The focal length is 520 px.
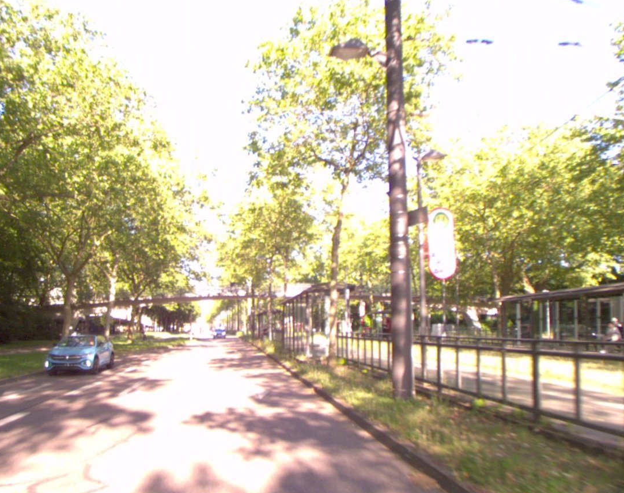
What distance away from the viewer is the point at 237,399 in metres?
11.5

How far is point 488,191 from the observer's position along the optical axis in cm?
3224

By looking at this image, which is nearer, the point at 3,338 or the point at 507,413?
the point at 507,413

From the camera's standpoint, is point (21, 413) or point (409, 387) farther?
point (21, 413)

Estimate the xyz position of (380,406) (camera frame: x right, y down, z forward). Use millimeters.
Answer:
(1098, 2672, 8701)

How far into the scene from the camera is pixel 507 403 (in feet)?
22.6

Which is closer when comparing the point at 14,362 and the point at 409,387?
the point at 409,387

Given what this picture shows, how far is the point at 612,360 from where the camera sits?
5122mm

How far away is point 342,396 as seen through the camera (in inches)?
393

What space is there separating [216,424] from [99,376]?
1124 centimetres

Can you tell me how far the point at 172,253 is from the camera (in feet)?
140

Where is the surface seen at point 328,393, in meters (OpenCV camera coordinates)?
(0.31, 3.10, 10.97)

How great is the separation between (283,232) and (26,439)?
2211 centimetres

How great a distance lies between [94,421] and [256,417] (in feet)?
9.90

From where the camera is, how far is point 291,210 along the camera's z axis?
26900 mm

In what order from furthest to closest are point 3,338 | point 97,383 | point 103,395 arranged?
1. point 3,338
2. point 97,383
3. point 103,395

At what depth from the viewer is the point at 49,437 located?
24.7ft

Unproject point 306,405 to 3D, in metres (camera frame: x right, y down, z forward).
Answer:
(-0.14, 3.29, 10.64)

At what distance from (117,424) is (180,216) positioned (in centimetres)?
1653

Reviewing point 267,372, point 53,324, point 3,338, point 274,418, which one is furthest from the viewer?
point 53,324

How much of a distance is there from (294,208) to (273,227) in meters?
4.40

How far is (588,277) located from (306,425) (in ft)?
139

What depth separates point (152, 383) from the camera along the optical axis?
1529cm
